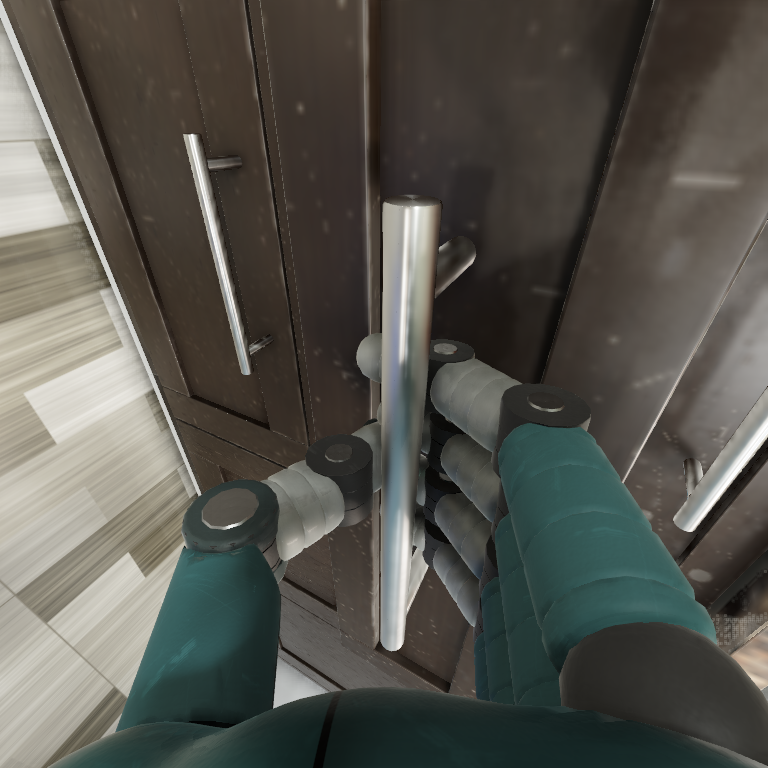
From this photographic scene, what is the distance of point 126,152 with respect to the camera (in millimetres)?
374

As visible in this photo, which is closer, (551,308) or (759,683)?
(551,308)

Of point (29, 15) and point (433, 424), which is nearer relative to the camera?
point (433, 424)

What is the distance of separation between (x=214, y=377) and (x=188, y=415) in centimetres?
11.7

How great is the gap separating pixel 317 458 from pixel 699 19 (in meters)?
0.128

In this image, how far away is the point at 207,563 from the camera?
8.2 centimetres

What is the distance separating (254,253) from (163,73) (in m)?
0.149

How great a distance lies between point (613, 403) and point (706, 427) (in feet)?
0.651

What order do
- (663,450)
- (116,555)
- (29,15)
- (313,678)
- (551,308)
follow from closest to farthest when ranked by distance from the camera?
(551,308) < (663,450) < (29,15) < (116,555) < (313,678)

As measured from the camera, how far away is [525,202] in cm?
10.9

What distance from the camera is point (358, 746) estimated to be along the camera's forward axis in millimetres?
29

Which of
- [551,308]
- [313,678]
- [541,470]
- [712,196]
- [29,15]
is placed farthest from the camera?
[313,678]

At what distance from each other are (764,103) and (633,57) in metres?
0.028

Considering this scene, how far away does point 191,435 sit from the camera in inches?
24.12

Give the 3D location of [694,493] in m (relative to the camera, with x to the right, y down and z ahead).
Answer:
(0.186, 0.066, 0.232)

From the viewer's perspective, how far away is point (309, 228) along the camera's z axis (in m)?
0.137

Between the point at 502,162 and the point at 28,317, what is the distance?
67.4 centimetres

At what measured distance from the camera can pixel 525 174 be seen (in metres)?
0.105

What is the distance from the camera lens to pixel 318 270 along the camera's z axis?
0.145 meters

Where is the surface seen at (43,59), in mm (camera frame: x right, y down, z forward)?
(-310, -295, 352)

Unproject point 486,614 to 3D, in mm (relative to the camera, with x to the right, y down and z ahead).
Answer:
(25, 56, 93)

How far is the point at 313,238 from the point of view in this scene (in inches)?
5.46
